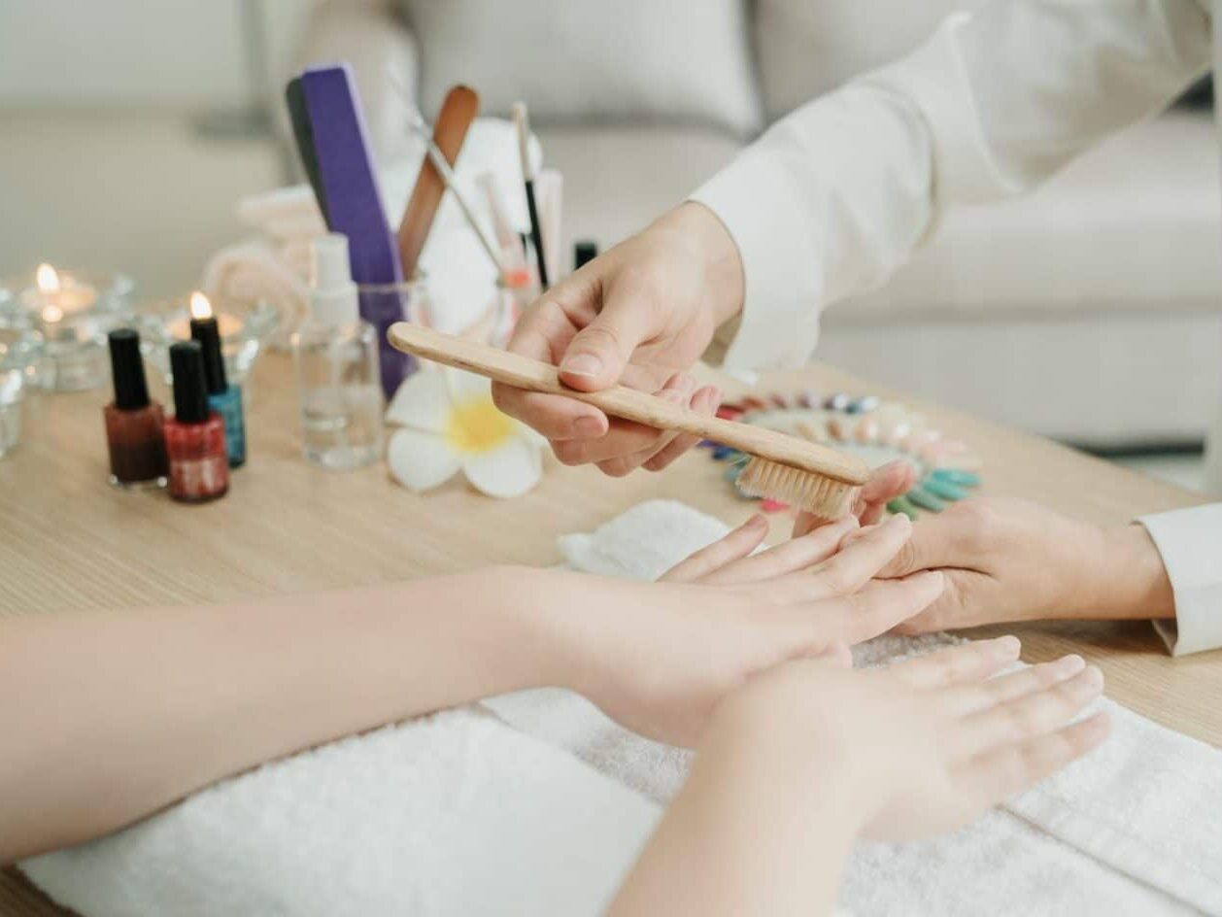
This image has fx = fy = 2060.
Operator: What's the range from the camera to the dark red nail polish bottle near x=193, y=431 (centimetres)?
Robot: 87.2 cm from the camera.
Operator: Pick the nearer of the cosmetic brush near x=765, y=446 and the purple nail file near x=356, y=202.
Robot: The cosmetic brush.
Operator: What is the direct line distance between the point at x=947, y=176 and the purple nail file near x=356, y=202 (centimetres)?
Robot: Best guess: 27.1 cm.
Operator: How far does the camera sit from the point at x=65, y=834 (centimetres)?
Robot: Approximately 65.5 cm.
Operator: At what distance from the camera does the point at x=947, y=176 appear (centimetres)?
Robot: 95.6 cm from the camera.
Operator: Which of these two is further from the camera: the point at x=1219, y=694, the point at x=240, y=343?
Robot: The point at x=240, y=343, it's more distant.
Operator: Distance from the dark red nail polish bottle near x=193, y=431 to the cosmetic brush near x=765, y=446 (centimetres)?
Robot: ~27.0 cm
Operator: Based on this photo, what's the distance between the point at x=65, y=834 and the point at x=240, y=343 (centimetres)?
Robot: 36.6 cm
